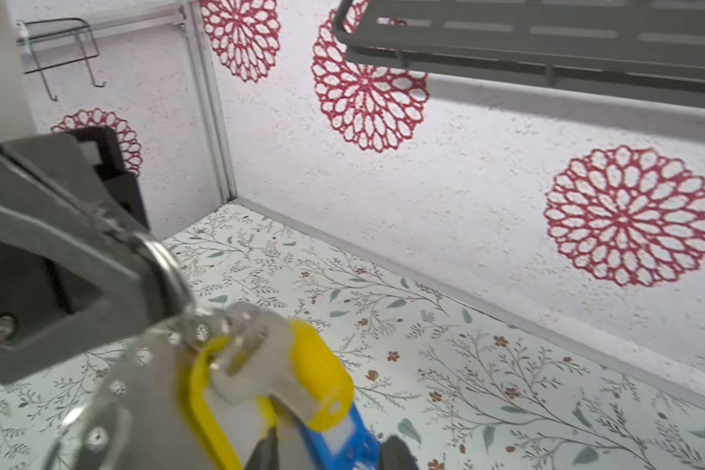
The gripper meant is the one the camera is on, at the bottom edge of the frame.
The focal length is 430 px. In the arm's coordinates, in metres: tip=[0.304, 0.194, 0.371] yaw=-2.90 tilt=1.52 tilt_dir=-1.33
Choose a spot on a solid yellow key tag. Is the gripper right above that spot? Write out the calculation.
Solid yellow key tag: at (321, 377)
Going straight down, the gripper lands: below the picture
Error right in the picture: about -0.002 m
Error up in the picture: about 0.029 m
Picture right, in the arm's axes = (cos(yaw), sin(yaw)) = (cos(-2.90), sin(-2.90)) = (-0.971, -0.239)
Picture up, in the arm's axes = (-sin(yaw), cos(yaw)) = (0.239, -0.971)
Move = error right * picture right + error up * picture up = -0.002 * (-0.971, -0.239) + 0.029 * (0.239, -0.971) = (0.009, -0.028) m
Target = tip + move = (0.304, 0.194) + (0.009, -0.028) = (0.313, 0.166) m
Length of the move = sqrt(0.009^2 + (-0.028)^2) = 0.029 m
Lined up (within 0.02 m)? 0.029 >= 0.02, so no
